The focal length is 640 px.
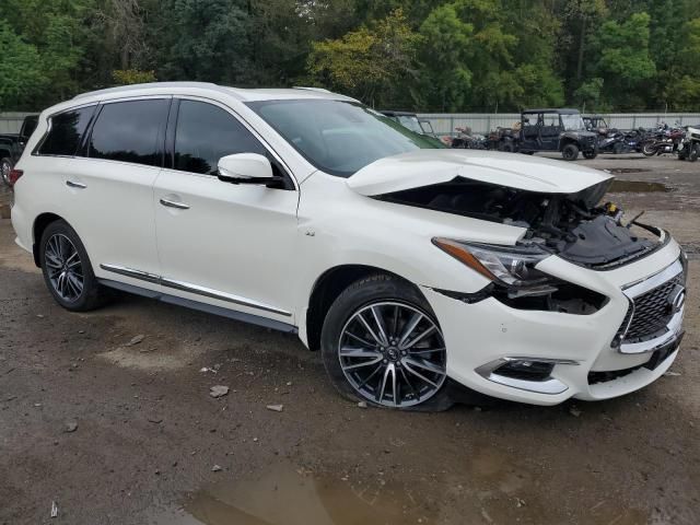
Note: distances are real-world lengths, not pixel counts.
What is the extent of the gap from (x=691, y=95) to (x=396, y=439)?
6077 cm

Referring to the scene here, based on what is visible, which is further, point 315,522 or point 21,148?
point 21,148

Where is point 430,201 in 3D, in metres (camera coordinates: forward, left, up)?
(3.67, -0.46, 0.35)

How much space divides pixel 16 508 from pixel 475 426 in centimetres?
234

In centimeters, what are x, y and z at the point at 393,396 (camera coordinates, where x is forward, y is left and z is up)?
(371, -25, -77)

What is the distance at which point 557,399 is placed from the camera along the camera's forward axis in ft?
10.6

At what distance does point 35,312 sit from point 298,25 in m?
37.6

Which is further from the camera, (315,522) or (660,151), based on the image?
(660,151)

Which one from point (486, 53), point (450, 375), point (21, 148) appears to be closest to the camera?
point (450, 375)

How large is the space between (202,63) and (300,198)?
35.2m

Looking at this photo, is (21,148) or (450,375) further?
(21,148)

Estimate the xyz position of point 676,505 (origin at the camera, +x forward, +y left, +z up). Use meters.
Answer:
(2.89, -1.47, -1.09)

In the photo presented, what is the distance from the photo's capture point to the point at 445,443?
134 inches

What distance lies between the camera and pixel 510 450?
132 inches

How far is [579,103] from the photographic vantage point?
5628cm

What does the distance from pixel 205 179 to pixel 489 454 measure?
248cm

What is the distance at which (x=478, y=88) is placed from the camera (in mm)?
47969

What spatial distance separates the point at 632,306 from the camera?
127 inches

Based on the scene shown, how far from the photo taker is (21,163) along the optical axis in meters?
5.77

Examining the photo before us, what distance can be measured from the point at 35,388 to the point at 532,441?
3.12 metres

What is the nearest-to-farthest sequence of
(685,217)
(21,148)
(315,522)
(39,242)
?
(315,522) < (39,242) < (685,217) < (21,148)

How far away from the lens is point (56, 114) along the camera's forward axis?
5.54 m

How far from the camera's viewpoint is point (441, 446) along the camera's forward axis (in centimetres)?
338
